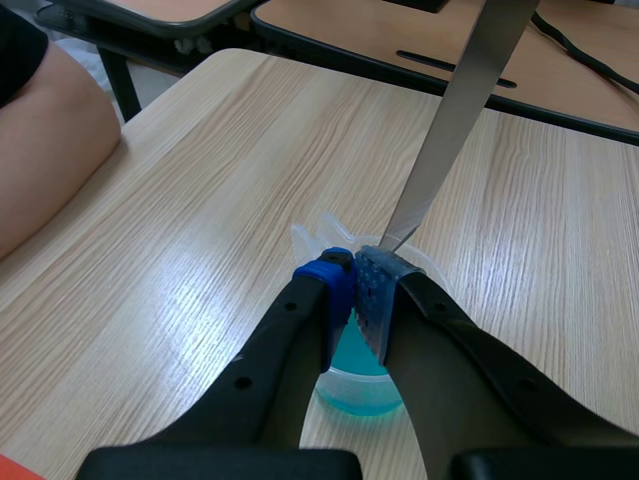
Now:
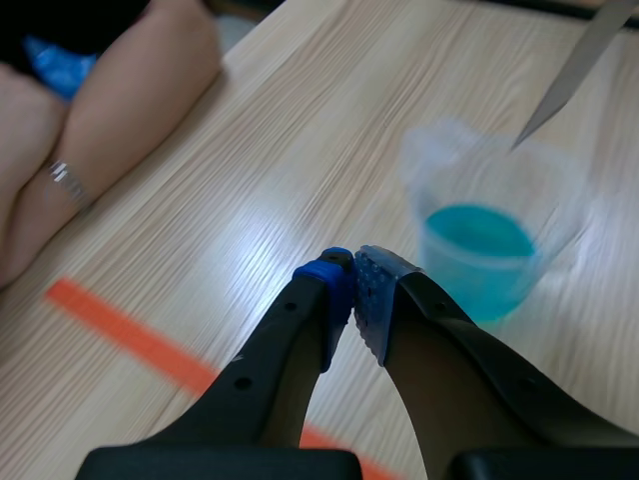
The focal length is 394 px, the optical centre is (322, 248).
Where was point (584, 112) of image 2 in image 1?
[468, 188]
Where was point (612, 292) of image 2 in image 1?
hidden
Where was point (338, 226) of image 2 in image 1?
[235, 313]
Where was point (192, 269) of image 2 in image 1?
[70, 372]
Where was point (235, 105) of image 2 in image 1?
[132, 181]
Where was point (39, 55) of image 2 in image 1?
out of view
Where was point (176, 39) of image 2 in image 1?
[62, 117]
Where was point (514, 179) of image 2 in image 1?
hidden
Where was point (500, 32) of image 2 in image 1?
[395, 109]
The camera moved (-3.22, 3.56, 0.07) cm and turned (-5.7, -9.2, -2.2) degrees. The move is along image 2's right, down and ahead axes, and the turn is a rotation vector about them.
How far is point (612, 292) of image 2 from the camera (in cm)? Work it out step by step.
Same point in image 1: hidden, so can't triangulate
Estimated depth ≈ 27.0 cm
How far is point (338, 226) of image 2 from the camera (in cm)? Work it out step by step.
Same point in image 1: (235, 313)
Lens distortion: small
Without the rotation = (235, 313) rotated by (5.7, 9.2, 2.2) degrees = (299, 270)
Shift in y = 270 − 226 = 44 px
Pixels from centre = 270 − 248 = 22 px
Depth = (focal length × move down − pixels from centre × move ahead) / shift = (394 × 3.56 − 22 × 0.07) / 44 = (1402.64 − 1.54) / 44 = 1401.1 / 44 = 31.8 cm
